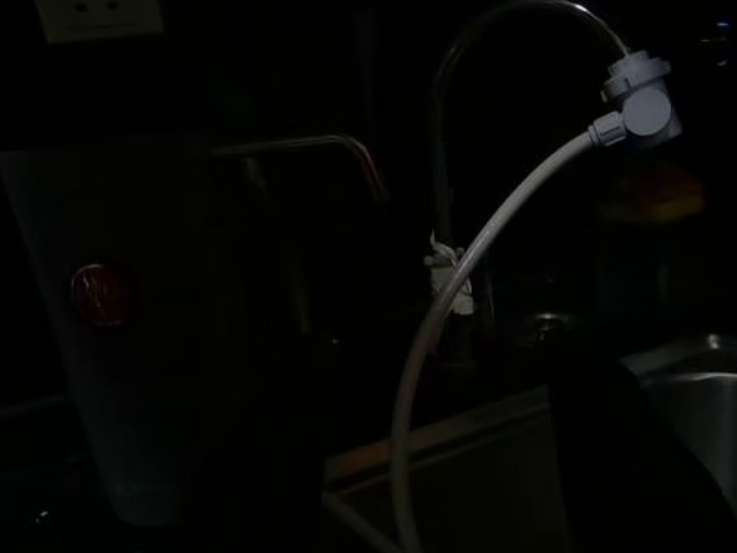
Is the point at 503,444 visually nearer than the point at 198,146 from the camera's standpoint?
No

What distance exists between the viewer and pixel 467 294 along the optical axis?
1.599 feet

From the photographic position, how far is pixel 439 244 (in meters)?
0.513

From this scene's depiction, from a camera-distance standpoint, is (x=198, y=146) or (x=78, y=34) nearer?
(x=198, y=146)

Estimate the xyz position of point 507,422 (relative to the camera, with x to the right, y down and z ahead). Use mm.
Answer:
(116, 121, 487)

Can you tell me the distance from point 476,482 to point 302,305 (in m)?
0.197

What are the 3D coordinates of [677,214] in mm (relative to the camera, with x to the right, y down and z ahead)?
(298, -59, 561)

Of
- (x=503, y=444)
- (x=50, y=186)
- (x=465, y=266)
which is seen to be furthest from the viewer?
(x=503, y=444)

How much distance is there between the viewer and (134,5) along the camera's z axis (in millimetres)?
445

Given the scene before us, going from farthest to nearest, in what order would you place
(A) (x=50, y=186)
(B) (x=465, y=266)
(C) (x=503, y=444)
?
(C) (x=503, y=444) > (B) (x=465, y=266) > (A) (x=50, y=186)

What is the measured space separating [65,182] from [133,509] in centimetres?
20.4

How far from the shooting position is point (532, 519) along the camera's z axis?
490 millimetres

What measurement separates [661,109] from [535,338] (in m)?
0.274

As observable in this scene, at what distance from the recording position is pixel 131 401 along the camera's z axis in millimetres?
355

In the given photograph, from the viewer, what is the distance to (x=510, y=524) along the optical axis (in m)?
0.485

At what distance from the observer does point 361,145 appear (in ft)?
0.994

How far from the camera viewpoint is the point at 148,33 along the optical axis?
1.485 feet

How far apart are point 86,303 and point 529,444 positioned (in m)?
0.346

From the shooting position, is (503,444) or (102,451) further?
(503,444)

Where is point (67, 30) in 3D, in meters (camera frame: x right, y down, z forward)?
(-0.211, -0.173, 0.434)

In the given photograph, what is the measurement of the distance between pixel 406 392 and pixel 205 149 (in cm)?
18.5

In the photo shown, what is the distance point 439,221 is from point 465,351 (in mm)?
119

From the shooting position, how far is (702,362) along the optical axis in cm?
55.2
